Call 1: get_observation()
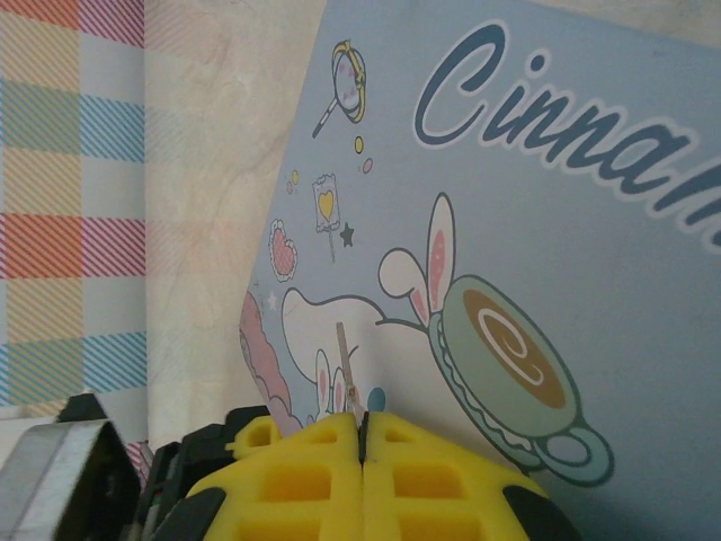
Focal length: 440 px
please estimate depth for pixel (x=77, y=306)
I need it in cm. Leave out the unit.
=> 63.8
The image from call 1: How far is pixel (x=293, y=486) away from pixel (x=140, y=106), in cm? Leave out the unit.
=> 74.3
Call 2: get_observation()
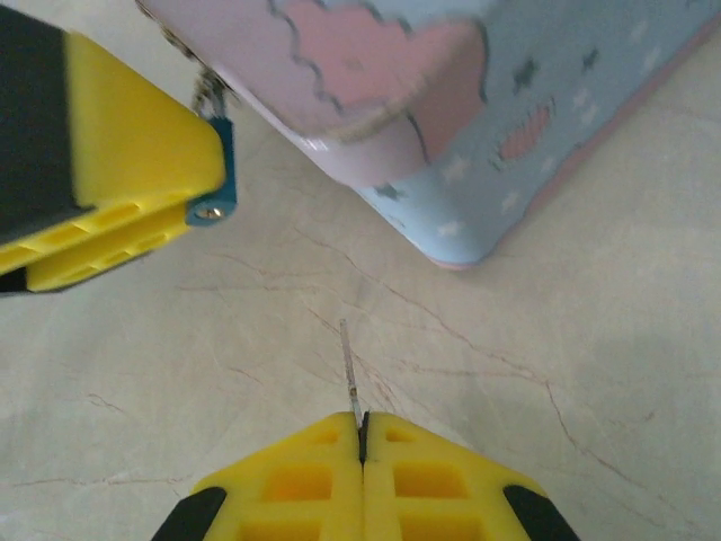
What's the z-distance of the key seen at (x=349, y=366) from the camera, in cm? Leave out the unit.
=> 15.0
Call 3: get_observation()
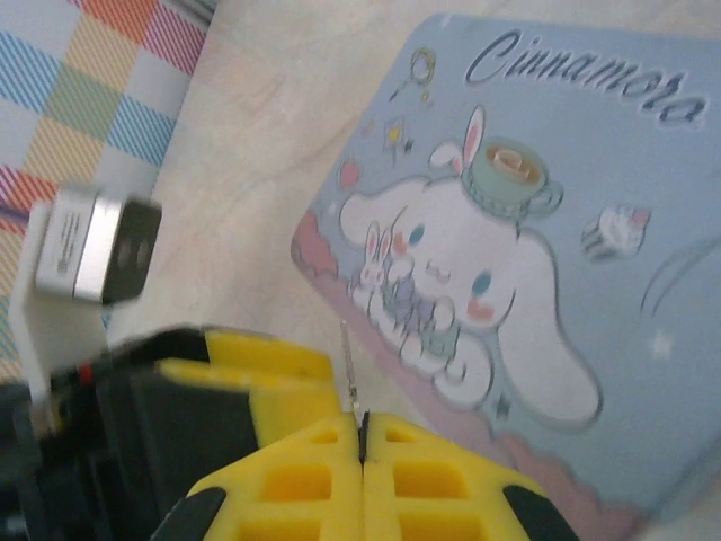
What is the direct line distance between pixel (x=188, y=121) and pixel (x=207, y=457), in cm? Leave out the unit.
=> 63.5
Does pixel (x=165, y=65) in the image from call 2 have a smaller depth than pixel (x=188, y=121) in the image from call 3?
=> yep
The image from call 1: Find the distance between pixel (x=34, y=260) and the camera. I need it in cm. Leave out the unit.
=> 60.5
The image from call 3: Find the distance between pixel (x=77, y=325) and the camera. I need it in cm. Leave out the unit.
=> 16.5
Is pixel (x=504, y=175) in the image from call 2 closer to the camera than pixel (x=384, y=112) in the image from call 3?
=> yep
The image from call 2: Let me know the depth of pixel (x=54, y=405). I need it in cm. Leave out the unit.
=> 23.4
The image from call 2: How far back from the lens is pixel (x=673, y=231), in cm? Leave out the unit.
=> 11.2
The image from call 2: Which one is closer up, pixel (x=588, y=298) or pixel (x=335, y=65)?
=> pixel (x=335, y=65)
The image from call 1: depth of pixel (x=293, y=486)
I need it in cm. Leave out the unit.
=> 7.3
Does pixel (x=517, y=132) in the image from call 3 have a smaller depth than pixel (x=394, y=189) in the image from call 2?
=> nope
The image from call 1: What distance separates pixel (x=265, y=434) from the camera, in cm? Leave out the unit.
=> 19.2
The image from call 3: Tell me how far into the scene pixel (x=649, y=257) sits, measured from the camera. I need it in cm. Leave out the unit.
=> 10.6
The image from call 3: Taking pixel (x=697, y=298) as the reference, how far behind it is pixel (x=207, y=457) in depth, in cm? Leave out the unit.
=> 3.6
